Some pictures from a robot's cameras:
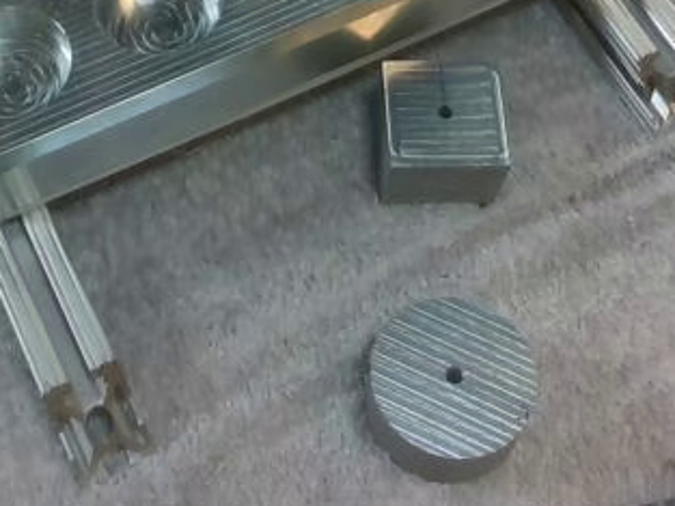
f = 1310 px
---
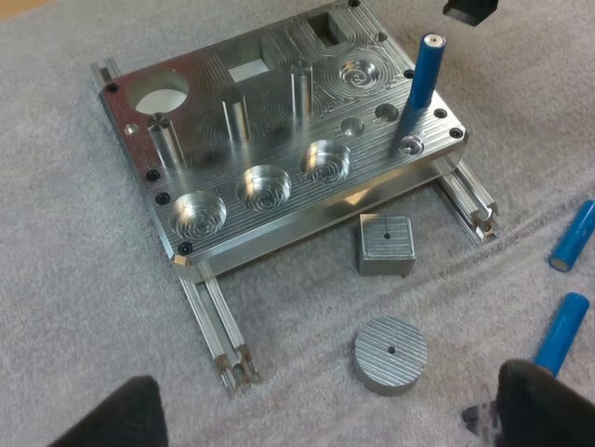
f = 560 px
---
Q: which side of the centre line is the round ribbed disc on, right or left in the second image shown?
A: right
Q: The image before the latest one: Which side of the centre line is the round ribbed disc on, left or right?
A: right
